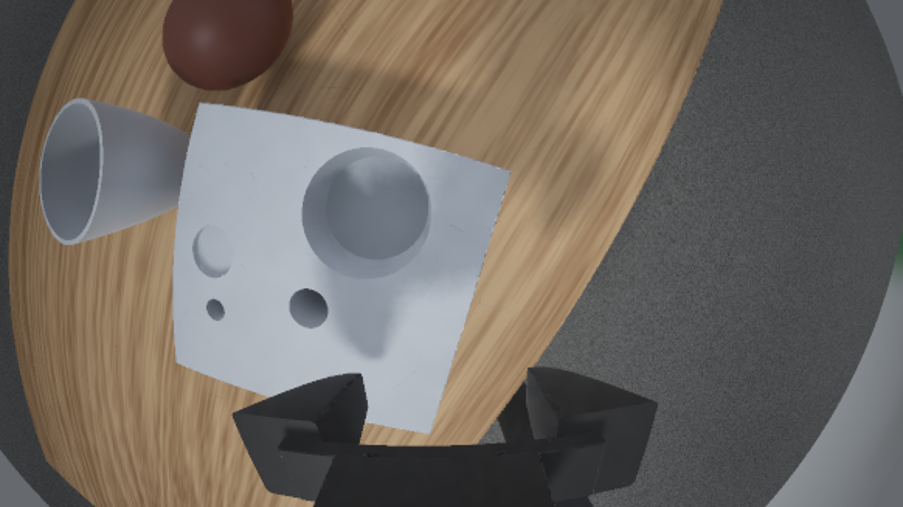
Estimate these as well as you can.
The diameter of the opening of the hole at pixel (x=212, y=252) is 2.4 cm.
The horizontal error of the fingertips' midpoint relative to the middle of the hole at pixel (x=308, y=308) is 6.4 cm.
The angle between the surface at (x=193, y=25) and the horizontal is 23 deg.
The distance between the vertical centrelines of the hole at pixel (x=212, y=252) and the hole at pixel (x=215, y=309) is 2.8 cm.
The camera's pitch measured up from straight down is 12 deg.
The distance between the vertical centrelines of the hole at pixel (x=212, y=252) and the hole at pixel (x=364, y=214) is 7.6 cm.
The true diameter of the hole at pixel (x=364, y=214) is 5.4 cm.
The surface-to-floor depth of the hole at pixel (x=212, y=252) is 0.4 cm.
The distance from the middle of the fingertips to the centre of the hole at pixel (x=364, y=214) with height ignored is 7.4 cm.
